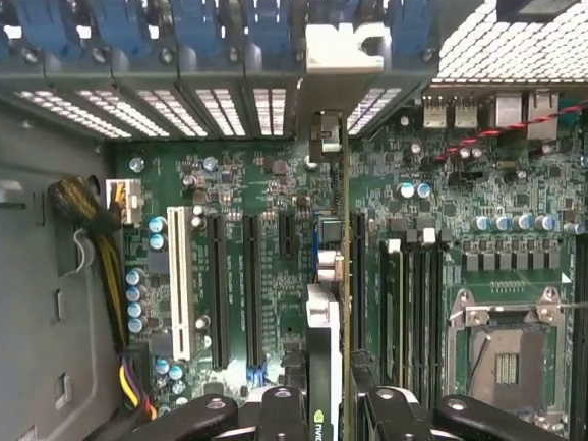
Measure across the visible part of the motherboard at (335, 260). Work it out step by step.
Physical size ~ 28.0 cm
Endpoints: (125, 249), (580, 274)
Size in the image = sqrt((580 - 125)**2 + (274 - 249)**2) = 456 px
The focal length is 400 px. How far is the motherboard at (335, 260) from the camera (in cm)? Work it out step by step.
Depth = focal length * physical size / size in the image = 400 * 28.0 / 456 = 24.6 cm
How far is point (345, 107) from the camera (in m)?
0.155
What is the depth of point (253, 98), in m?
0.152
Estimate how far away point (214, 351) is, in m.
0.237
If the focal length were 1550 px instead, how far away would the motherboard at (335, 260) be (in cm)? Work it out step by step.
Depth = focal length * physical size / size in the image = 1550 * 28.0 / 456 = 95.2 cm
